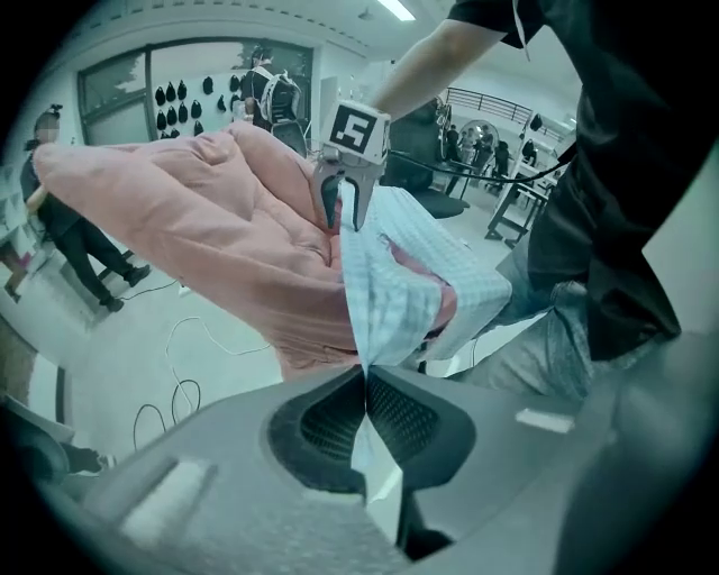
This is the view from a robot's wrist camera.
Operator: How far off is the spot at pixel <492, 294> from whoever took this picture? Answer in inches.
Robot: 11.0 inches
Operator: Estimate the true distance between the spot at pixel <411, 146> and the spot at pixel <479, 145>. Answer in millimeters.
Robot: 2273 millimeters
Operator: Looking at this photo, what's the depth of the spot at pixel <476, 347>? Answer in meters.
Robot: 0.853 meters
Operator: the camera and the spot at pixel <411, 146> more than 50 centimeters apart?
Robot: yes
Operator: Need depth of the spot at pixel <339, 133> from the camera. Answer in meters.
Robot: 0.176 meters
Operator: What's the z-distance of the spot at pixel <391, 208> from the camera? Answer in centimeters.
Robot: 54.5 centimeters
